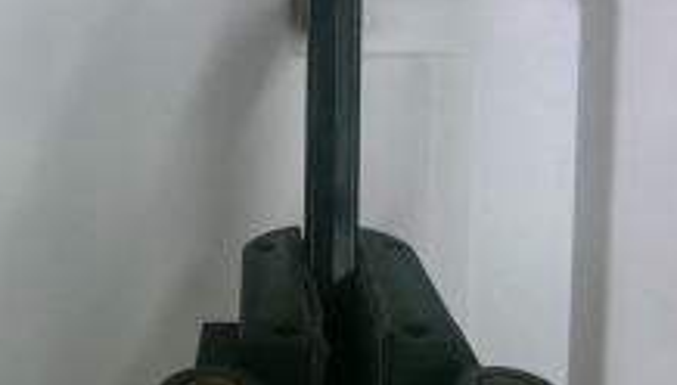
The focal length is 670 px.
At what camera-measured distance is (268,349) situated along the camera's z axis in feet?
0.25

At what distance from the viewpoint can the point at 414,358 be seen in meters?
0.08

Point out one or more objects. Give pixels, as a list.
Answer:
- lid [113,172]

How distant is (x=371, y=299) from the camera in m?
0.09

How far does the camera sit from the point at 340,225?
0.10 metres

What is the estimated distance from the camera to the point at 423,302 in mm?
88
